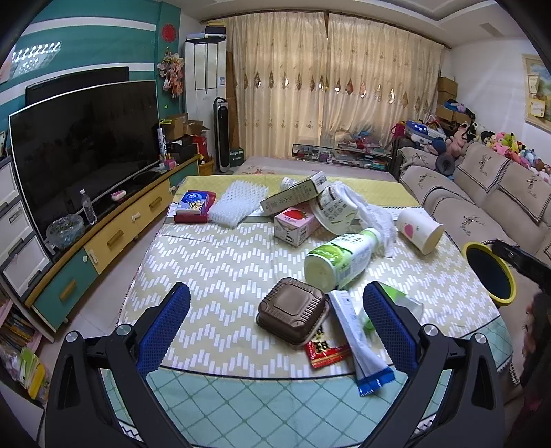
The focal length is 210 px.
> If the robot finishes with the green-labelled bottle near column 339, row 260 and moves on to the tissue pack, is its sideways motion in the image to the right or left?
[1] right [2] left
2
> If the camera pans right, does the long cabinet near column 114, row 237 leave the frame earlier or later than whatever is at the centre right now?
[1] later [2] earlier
2
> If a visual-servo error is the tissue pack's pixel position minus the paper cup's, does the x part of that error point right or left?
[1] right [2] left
2
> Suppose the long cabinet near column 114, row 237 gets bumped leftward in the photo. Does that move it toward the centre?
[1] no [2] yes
1
